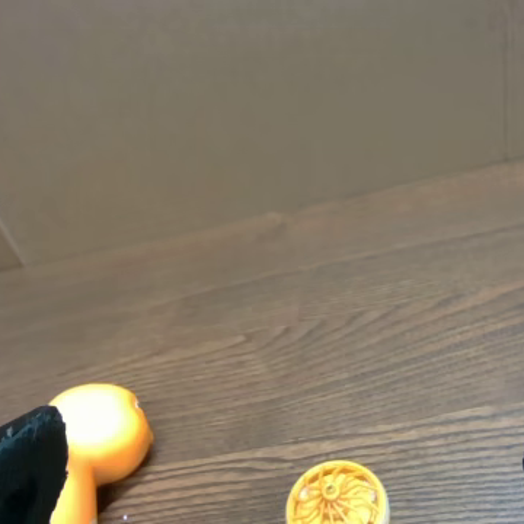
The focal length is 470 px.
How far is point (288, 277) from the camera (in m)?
0.47
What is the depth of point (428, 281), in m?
0.41
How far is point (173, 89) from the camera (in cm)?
53.6
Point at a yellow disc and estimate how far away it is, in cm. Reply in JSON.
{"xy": [338, 492], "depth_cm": 23.7}
